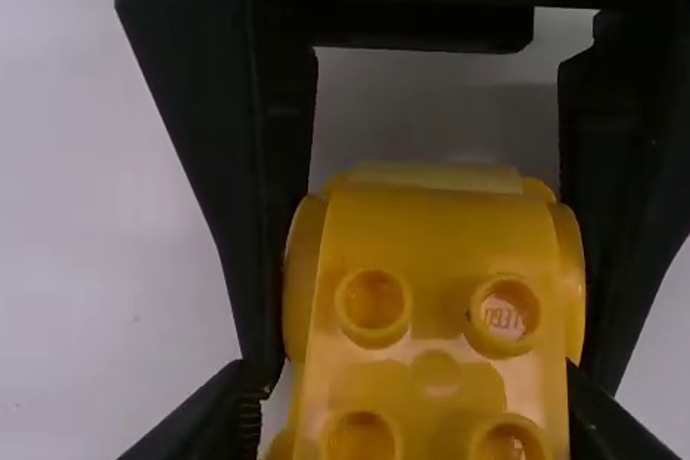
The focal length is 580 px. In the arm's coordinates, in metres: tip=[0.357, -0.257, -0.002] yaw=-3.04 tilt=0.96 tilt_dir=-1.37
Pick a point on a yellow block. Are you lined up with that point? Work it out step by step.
Yellow block: at (441, 375)
Spot straight below the gripper: (394, 388)
Offset right in the picture ≈ 0.010 m
Offset up in the picture ≈ -0.003 m
Picture right, in the arm's axes = (cos(yaw), sin(yaw)) = (cos(-3.04), sin(-3.04)) = (-0.995, -0.101)
Picture up, in the arm's axes = (-sin(yaw), cos(yaw)) = (0.101, -0.995)
Move = offset right · picture right + offset up · picture up = 0.010 · (-0.995, -0.101) + (-0.003) · (0.101, -0.995) = (-0.010, 0.002) m
New position = tip + move = (0.357, -0.257) + (-0.010, 0.002) = (0.347, -0.255) m
Distance to move = √((-0.010)² + 0.002²) = 0.010 m
Lined up (within 0.02 m)? 0.010 < 0.02, so yes
